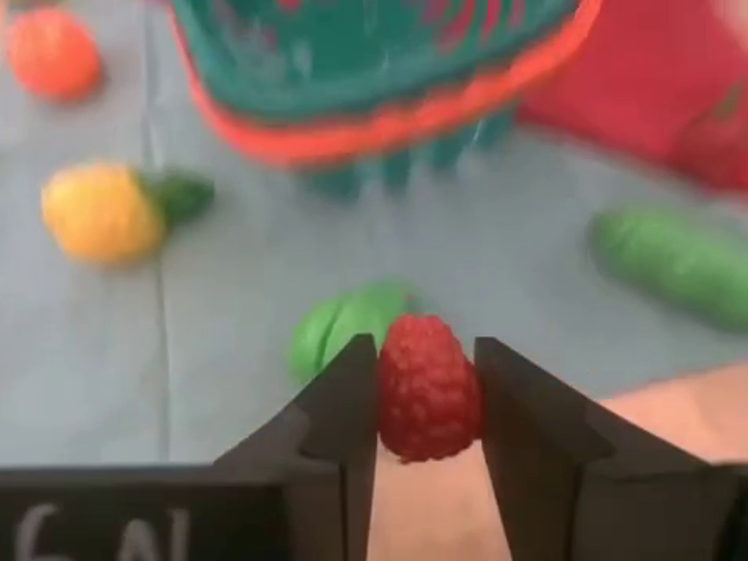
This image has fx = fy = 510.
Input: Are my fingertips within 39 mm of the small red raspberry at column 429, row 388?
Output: yes
